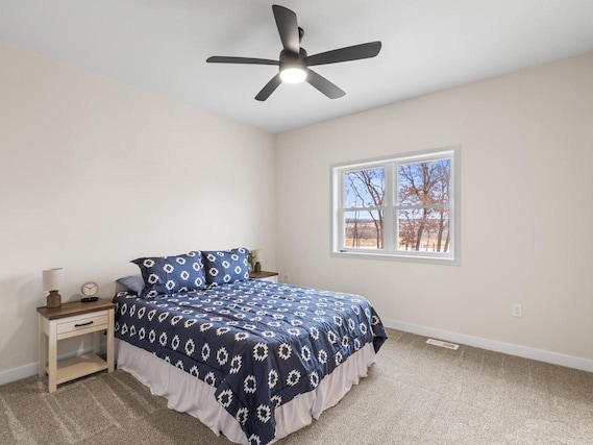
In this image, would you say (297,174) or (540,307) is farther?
(297,174)

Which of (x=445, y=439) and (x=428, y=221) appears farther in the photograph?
(x=428, y=221)

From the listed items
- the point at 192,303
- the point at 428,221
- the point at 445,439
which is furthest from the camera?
the point at 428,221

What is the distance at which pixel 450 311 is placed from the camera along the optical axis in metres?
3.47

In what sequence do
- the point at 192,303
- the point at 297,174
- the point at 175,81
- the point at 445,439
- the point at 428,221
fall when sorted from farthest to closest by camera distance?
the point at 297,174, the point at 428,221, the point at 175,81, the point at 192,303, the point at 445,439

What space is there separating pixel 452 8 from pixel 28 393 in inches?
163

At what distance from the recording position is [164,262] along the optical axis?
305 cm

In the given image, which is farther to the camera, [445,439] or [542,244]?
[542,244]

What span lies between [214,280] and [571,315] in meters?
3.37

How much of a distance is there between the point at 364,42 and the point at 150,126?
2374mm

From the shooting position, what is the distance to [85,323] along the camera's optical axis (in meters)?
2.53

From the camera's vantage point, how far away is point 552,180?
2.93m

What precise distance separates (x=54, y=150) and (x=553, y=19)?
4.10 meters

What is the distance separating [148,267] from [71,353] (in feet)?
3.35

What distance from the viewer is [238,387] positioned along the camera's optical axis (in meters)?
1.76

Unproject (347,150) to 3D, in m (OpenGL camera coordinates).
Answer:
(0.68, 0.97, -4.24)

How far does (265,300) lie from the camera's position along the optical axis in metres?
2.77

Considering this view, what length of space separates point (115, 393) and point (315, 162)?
3529 millimetres

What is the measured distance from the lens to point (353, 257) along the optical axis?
4.19 metres

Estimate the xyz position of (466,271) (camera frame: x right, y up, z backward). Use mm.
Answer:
(1791, -518, -3381)

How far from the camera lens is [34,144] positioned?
259 cm

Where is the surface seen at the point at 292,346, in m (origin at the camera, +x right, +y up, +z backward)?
(-0.03, -0.77, -1.94)

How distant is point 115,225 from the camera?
3.12m
